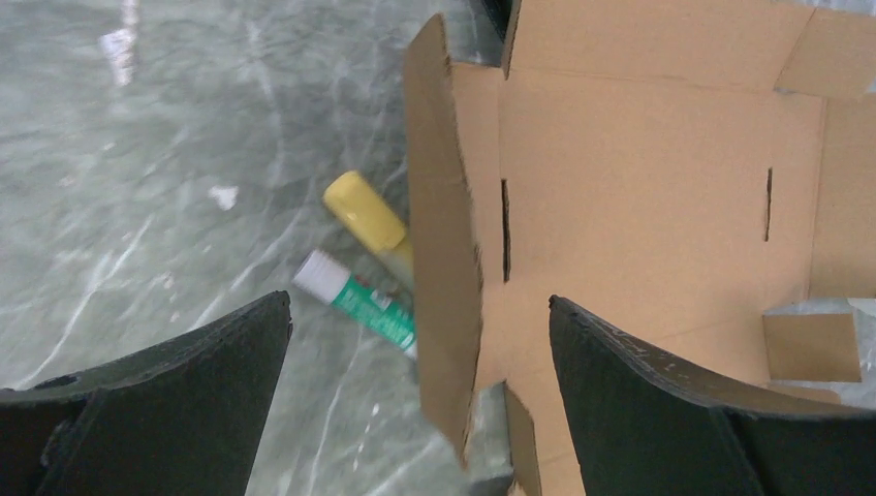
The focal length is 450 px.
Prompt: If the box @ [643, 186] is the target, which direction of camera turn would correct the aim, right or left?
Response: right

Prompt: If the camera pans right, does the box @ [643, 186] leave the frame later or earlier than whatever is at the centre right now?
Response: later

